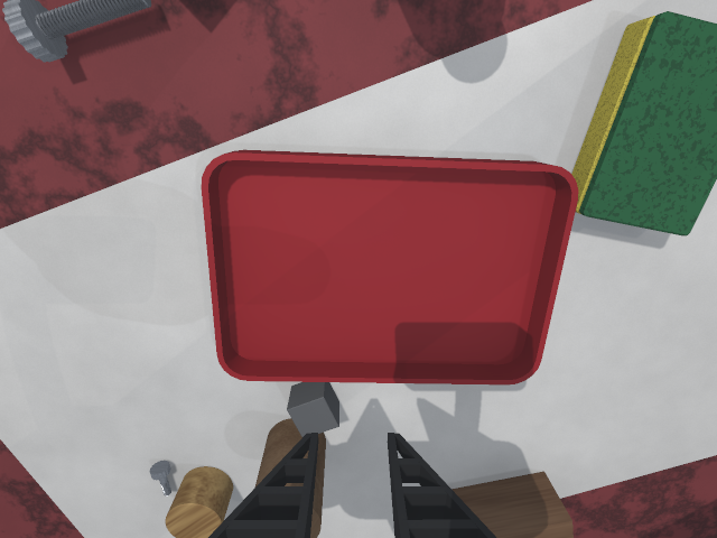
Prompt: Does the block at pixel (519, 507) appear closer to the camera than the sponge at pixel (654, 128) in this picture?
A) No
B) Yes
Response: A

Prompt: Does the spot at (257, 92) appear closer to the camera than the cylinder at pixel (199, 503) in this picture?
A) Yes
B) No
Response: A

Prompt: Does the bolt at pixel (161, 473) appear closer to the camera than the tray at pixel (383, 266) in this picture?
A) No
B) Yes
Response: A

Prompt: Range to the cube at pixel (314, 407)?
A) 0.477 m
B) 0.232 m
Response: B

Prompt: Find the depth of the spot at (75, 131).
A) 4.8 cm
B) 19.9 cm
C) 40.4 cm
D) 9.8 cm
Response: B

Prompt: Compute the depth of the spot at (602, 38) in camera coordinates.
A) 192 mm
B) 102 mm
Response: A

